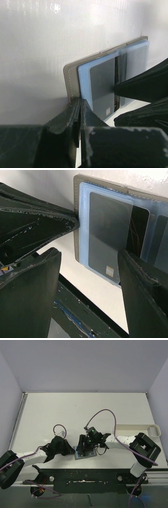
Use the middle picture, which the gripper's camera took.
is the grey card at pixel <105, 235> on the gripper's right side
yes
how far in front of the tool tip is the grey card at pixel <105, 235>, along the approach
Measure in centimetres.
1.5
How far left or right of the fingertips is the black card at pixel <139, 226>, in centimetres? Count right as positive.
3.8
